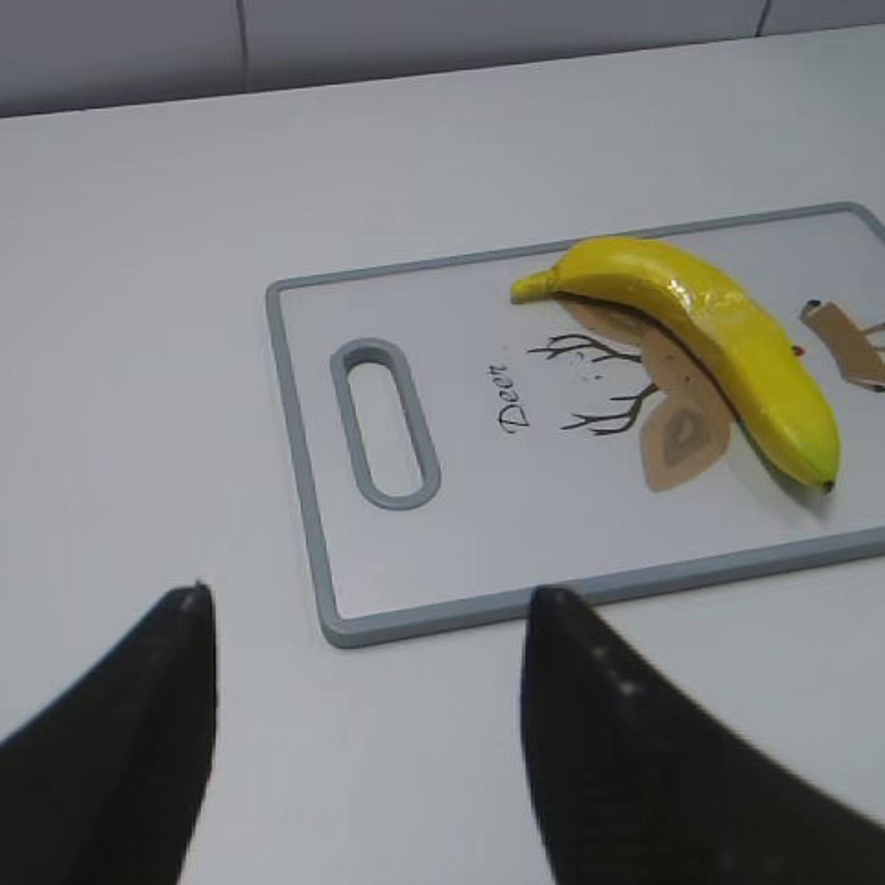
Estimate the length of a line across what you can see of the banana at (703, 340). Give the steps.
Actual size ≈ 15.9 cm
Edges: (567, 254), (837, 425)
Size in the image = √((837 - 567)² + (425 - 254)²) = 320 px
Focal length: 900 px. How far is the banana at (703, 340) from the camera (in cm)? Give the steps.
Distance = focal length × actual size / size in the image = 900 × 15.9 / 320 = 44.7 cm
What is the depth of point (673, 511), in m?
0.405
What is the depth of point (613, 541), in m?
0.396
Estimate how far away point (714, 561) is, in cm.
38.8
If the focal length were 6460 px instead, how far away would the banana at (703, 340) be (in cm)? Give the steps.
Distance = focal length × actual size / size in the image = 6460 × 15.9 / 320 = 321.0 cm
